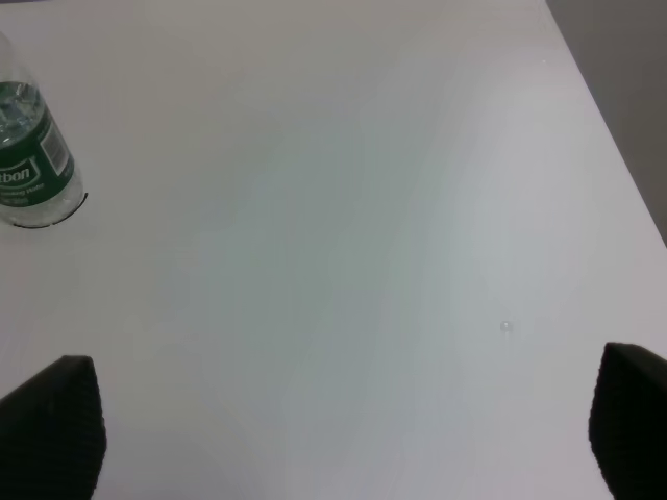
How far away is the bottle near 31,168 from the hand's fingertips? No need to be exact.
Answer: about 34 centimeters
